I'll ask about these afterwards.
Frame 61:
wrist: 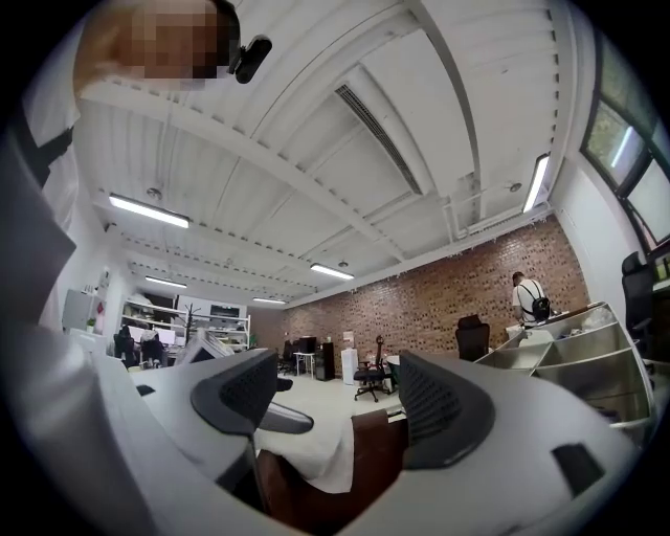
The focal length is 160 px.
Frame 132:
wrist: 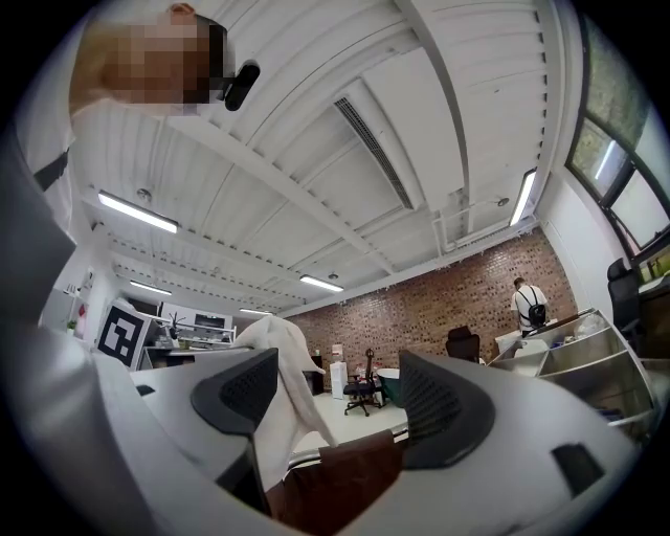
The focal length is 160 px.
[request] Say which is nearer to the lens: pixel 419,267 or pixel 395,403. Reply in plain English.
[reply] Between pixel 419,267 and pixel 395,403, the one that comes first in depth is pixel 395,403.
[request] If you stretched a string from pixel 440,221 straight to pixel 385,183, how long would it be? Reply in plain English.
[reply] A straight line from pixel 440,221 to pixel 385,183 would be 1.04 metres long.
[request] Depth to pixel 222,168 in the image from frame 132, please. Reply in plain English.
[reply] Relative to the camera, pixel 222,168 in the image from frame 132 sits at a depth of 1.28 metres.
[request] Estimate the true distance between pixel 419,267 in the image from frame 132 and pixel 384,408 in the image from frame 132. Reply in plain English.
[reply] The distance of pixel 419,267 in the image from frame 132 from pixel 384,408 in the image from frame 132 is about 3.03 metres.
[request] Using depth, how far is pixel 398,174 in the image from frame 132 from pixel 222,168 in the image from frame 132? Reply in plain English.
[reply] The real-world distance between pixel 398,174 in the image from frame 132 and pixel 222,168 in the image from frame 132 is approximately 1.79 metres.
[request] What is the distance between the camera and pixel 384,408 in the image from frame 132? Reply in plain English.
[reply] Pixel 384,408 in the image from frame 132 is at a depth of 2.34 metres.
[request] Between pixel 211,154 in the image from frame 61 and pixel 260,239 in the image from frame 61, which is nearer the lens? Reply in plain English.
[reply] Between pixel 211,154 in the image from frame 61 and pixel 260,239 in the image from frame 61, the nearer to the camera turns out to be pixel 211,154 in the image from frame 61.
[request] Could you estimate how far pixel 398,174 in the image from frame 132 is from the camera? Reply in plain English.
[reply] Along the camera's viewing axis, pixel 398,174 in the image from frame 132 is 1.29 metres out.
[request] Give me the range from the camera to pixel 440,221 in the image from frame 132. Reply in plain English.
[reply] Measured from the camera, pixel 440,221 in the image from frame 132 is 2.05 metres away.
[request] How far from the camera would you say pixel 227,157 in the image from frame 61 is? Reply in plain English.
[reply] From where the picture was taken, pixel 227,157 in the image from frame 61 is about 1.26 metres away.
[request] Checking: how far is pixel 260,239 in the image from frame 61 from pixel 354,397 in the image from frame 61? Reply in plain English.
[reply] distance from pixel 260,239 in the image from frame 61 to pixel 354,397 in the image from frame 61 is roughly 3.55 metres
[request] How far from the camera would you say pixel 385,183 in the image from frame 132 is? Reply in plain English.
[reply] The distance between the lens and pixel 385,183 in the image from frame 132 is 1.74 metres.
